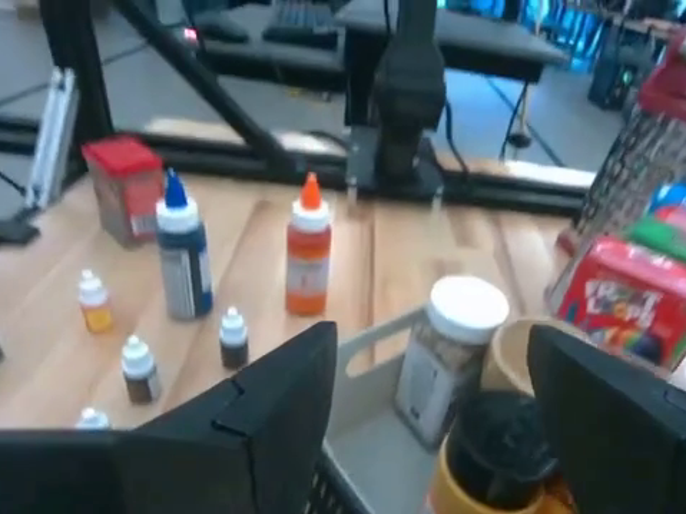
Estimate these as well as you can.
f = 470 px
Q: With 12 centimetres more along my pointing direction, would I still be short of the white-capped bottle at [139, 367]? Answer yes or no.
A: yes
Q: How far in front of the end effector tip, along its axis, is the small dropper bottle at [92, 292]? [centimetres] Number only.
A: 20.0
Q: The small dropper bottle at [92, 292]: left or right of the hand?
A: left
Q: Going by the picture from the wrist, should the gripper shift up or shift down to point at the white-capped bottle at [139, 367]?
A: down
Q: How far do the fingertips need to slide left or right to match up with the white-capped bottle at [139, 367]? [centimetres] Number only. Use signs: + is right.
A: -17.1
